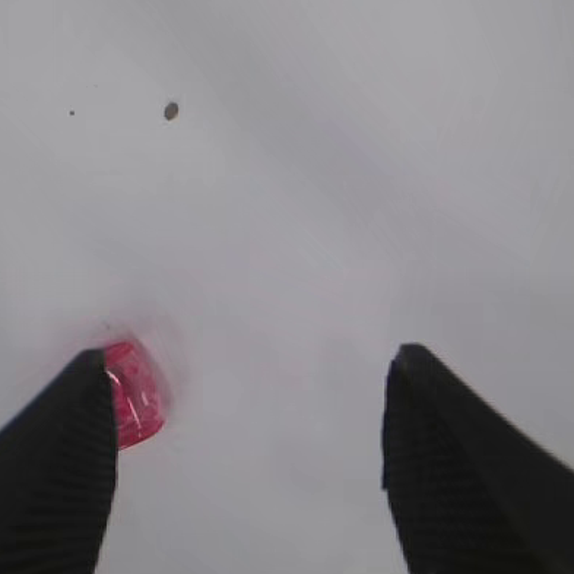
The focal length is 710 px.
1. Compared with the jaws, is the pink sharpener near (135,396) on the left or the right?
left
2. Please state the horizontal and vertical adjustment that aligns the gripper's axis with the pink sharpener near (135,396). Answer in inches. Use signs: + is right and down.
[-1.6, 4.0]
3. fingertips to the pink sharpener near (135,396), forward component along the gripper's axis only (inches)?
4.9
